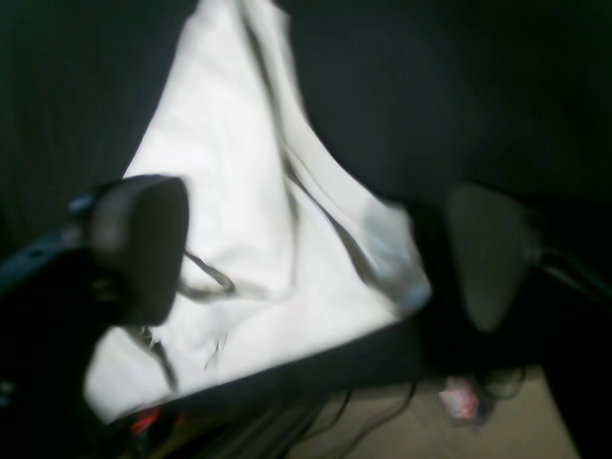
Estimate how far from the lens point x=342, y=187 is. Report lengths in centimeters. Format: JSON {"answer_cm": 19.3}
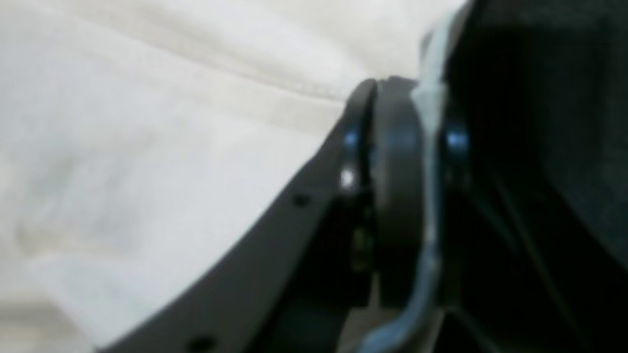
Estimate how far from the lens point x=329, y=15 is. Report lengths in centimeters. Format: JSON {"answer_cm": 11.1}
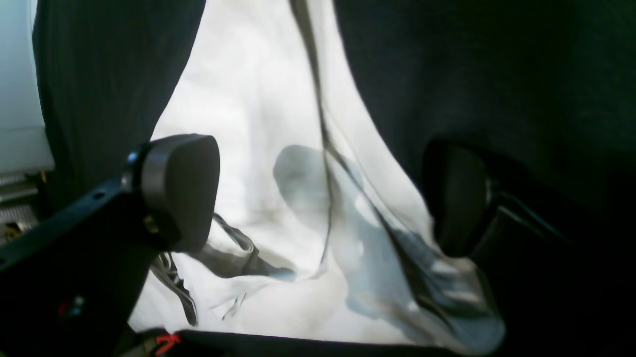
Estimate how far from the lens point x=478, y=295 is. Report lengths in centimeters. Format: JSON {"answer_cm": 10.3}
